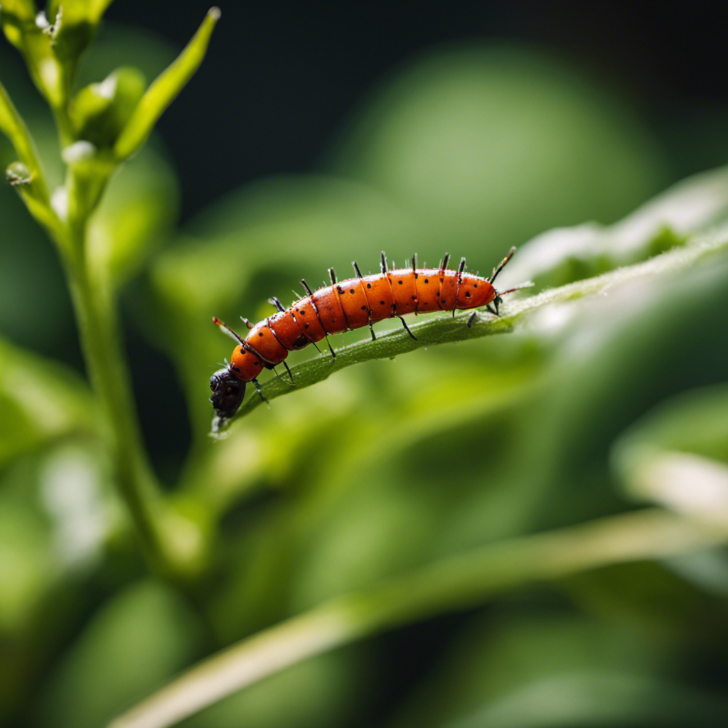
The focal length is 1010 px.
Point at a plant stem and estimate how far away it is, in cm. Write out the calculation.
Position in the image: (116, 398)
Edges: (70, 223), (160, 567)
Span in the image = sqrt((160 - 70)^2 + (567 - 223)^2) = 356 px
Physical span: about 4.2 cm
Depth = focal length * physical span / span in the image = 1010 * 4.2 / 356 = 11.9 cm
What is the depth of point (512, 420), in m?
0.158
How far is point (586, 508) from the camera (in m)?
0.165
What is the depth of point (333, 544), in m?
0.168
